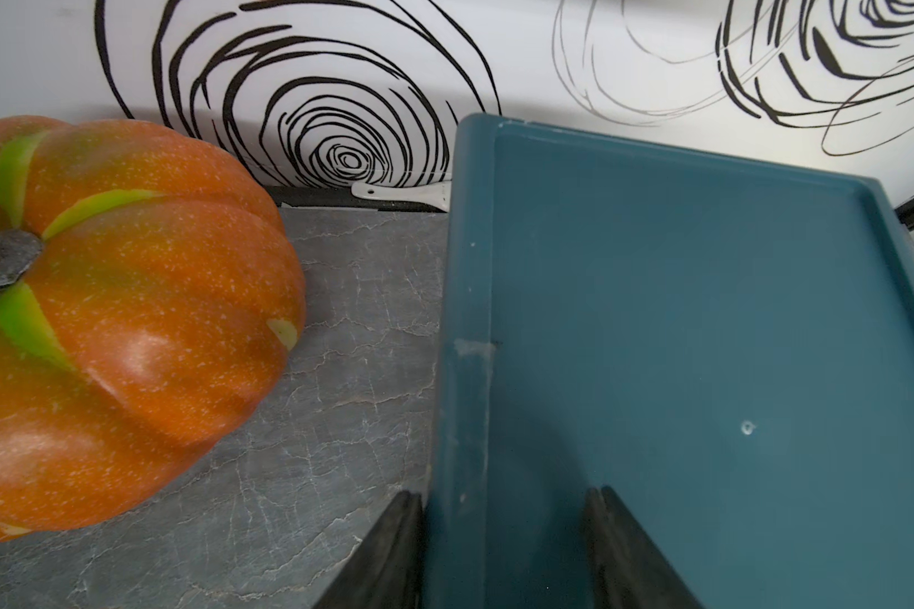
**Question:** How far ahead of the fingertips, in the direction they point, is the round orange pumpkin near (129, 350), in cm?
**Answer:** 8.0

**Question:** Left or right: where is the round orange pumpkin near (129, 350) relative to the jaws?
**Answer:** left

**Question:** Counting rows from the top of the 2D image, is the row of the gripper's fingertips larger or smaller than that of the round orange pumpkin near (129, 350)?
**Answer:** larger

